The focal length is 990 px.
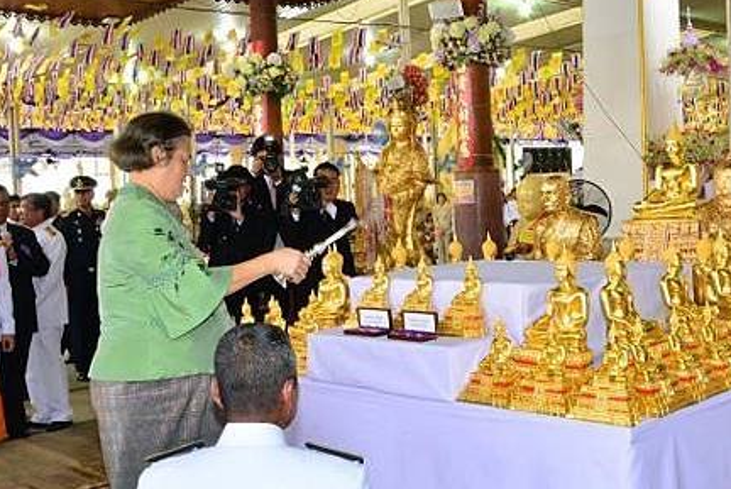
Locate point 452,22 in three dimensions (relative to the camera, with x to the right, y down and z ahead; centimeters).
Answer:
(43, -111, 498)

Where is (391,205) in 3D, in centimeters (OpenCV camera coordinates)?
(10, -15, 390)

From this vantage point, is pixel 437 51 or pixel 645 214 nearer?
pixel 645 214

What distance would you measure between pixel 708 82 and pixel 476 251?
411cm

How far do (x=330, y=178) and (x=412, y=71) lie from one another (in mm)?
1175

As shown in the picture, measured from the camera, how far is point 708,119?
8.82m

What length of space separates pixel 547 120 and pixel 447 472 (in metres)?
18.1

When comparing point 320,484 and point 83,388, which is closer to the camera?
point 320,484

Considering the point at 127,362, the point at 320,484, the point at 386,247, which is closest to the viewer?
the point at 320,484

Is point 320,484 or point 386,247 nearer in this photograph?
point 320,484

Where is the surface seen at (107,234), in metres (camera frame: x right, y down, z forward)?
(-0.49, -0.02, 1.88)

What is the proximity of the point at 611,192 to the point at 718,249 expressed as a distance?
533cm

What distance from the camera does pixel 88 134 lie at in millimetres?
18644

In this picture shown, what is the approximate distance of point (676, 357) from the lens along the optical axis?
6.94ft

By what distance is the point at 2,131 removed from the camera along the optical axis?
56.3ft

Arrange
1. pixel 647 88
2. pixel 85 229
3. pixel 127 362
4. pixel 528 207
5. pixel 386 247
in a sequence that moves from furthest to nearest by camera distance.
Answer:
pixel 647 88 → pixel 85 229 → pixel 386 247 → pixel 528 207 → pixel 127 362

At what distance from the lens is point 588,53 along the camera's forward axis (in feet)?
26.0

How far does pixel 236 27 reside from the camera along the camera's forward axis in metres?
13.4

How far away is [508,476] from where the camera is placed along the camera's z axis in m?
1.98

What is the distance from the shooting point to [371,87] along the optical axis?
1518 cm

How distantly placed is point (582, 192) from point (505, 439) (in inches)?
151

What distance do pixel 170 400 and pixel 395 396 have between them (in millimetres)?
569

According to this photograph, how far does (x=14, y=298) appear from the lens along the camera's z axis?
14.6 feet
